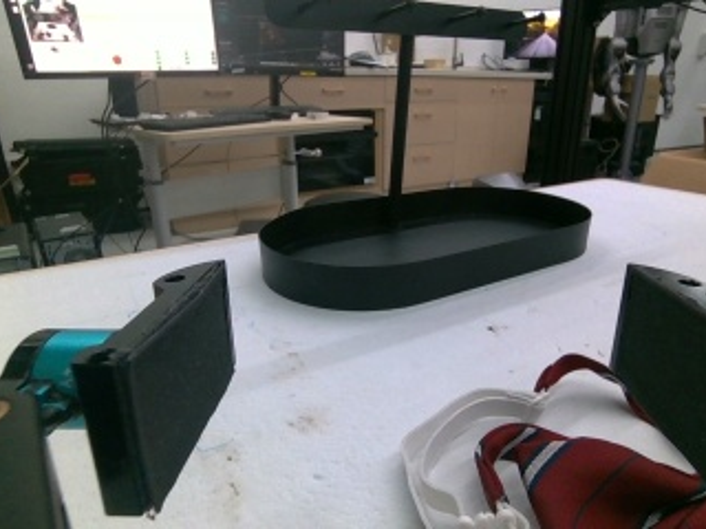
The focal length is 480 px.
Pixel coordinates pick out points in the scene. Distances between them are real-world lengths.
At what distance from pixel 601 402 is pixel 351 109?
294.0 cm

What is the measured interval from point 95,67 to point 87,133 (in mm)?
1400

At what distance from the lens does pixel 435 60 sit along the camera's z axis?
3.37m

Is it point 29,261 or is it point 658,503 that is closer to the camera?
point 658,503

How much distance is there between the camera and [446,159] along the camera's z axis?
349.3 cm

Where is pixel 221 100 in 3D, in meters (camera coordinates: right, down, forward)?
(-0.666, -0.839, 2.472)

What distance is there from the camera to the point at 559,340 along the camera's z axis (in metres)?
0.27

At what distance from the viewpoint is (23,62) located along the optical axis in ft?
4.45

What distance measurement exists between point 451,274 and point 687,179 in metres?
1.74

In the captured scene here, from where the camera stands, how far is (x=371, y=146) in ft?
10.38

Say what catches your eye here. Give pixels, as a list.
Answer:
- bow tie [592,474]

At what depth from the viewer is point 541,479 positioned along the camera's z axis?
0.15 m

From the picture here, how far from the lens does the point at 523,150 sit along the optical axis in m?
3.89

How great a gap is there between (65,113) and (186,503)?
9.850 feet

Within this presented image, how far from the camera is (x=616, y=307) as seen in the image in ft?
0.99

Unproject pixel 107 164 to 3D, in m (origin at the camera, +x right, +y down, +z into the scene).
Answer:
(-1.270, -0.520, 2.529)

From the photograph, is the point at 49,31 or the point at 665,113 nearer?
the point at 49,31

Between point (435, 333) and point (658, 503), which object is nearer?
point (658, 503)
